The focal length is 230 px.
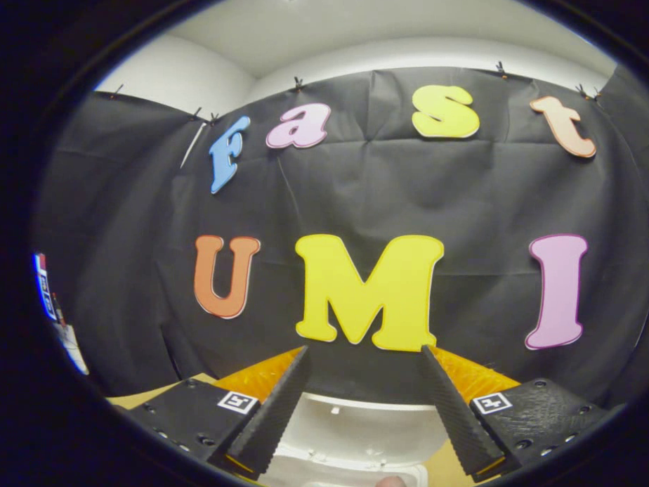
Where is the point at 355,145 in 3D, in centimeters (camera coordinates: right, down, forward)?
(7.5, -31.2, 56.9)

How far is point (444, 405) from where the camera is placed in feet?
0.220

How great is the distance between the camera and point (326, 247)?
21.36 inches

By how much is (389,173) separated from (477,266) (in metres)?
0.327

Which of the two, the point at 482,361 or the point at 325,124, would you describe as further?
the point at 325,124

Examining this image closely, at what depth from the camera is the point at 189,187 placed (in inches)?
35.31

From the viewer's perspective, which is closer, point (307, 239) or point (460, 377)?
point (460, 377)

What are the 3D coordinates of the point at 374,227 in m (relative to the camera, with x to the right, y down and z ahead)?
(0.112, -0.042, 0.502)

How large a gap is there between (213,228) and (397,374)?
2.562 ft

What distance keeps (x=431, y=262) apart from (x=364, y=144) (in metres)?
0.400

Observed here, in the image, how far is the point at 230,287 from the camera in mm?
670

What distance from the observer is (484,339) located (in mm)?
349

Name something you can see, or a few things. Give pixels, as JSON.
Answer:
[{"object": "lid", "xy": [366, 429]}]

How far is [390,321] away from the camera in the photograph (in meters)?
0.455

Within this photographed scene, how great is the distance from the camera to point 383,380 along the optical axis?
1.457ft

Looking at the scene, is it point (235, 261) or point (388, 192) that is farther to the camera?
point (235, 261)

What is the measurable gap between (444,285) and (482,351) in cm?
20.3

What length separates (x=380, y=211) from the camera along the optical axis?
0.504 meters
